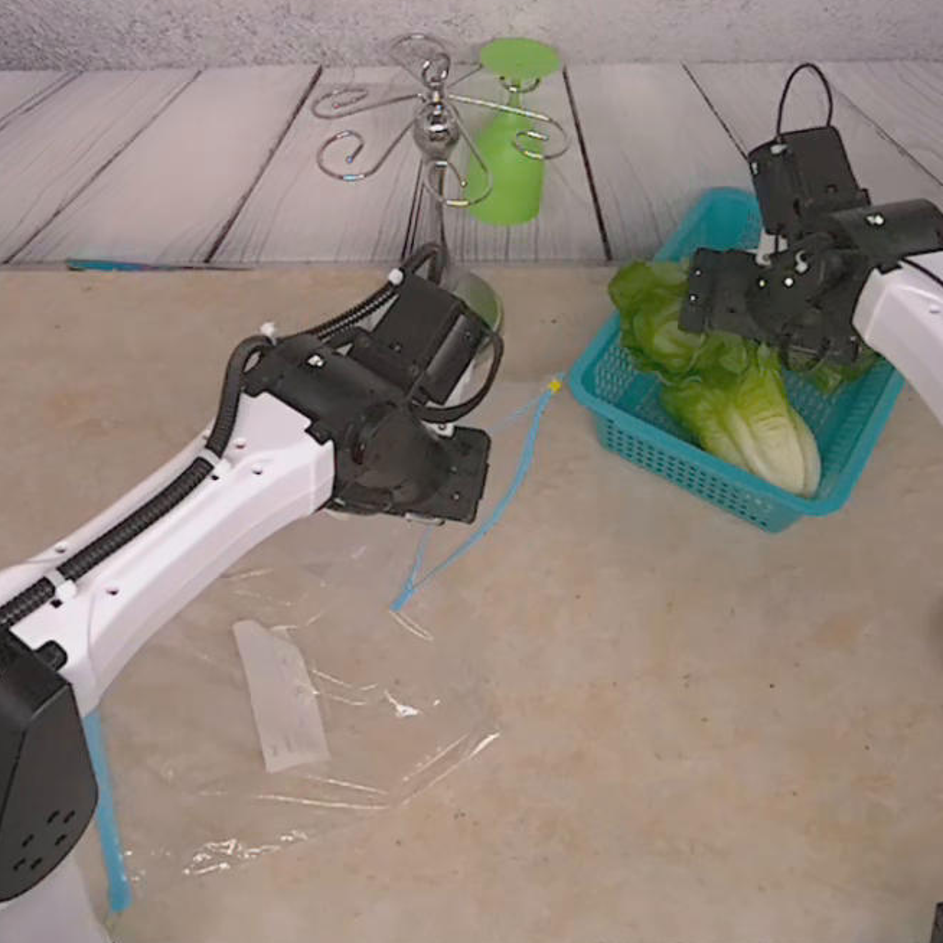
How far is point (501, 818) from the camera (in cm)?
85.0
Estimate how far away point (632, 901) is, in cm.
81.3
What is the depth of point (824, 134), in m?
0.733
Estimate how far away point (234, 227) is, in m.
1.241
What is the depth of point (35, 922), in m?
0.560
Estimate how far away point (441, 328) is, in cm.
65.3
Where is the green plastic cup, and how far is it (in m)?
(505, 163), 1.083 m
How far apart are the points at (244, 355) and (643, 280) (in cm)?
53.1
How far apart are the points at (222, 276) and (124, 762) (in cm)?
56.3
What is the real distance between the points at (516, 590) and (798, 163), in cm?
45.7
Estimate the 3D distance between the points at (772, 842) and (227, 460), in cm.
57.3
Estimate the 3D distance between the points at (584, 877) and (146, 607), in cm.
50.0
